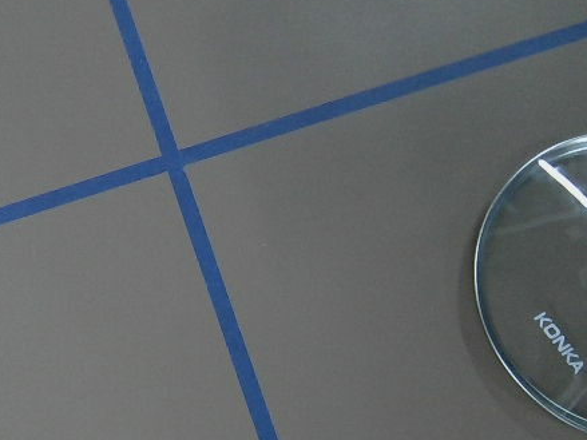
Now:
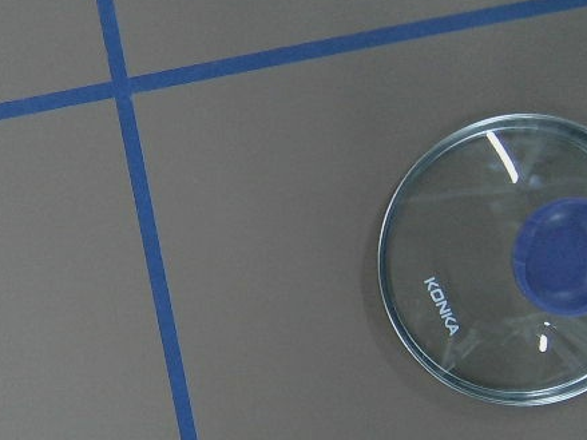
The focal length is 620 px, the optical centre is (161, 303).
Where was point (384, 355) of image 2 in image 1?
[504, 406]
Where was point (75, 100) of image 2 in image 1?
[126, 179]
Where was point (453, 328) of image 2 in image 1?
[578, 365]
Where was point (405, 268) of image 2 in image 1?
[509, 306]
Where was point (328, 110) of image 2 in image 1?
[391, 154]
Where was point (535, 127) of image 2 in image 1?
out of view
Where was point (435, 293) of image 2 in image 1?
[549, 329]
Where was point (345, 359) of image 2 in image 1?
[462, 416]
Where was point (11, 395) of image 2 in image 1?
out of view
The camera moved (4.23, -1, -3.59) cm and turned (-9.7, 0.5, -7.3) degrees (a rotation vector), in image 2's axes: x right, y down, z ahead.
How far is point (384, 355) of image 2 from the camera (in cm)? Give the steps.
In image 1: (504, 406)
Lens distortion: small
Without the rotation = (504, 406) rotated by (9.7, -0.5, 7.3) degrees = (482, 341)
Shift in x = 482 − 384 = 98 px
Pixels from centre = 482 − 161 = 321 px
Depth = (focal length × move right − pixels from centre × move ahead) / shift = (620 × 4.23 − 321 × (-3.59)) / 98 = (2622.6 − (-1152.39)) / 98 = 3774.99 / 98 = 38.5 cm
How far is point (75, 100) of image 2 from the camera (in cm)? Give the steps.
In image 1: (126, 179)
Lens distortion: small
Without the rotation = (126, 179) rotated by (9.7, -0.5, 7.3) degrees = (142, 61)
Shift in x = 142 − 75 = 67 px
Pixels from centre = 142 − 161 = -19 px
Depth = (focal length × move right − pixels from centre × move ahead) / shift = (620 × 4.23 − (-19) × (-3.59)) / 67 = (2622.6 − 68.21) / 67 = 2554.39 / 67 = 38.1 cm
